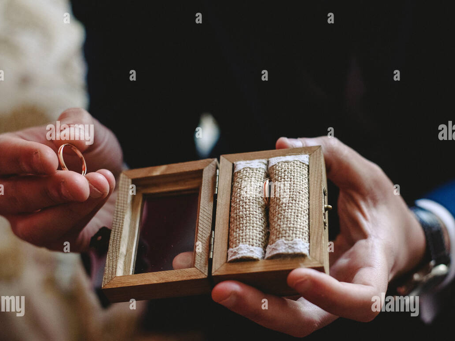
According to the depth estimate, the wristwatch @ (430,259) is 29.9cm from the camera.
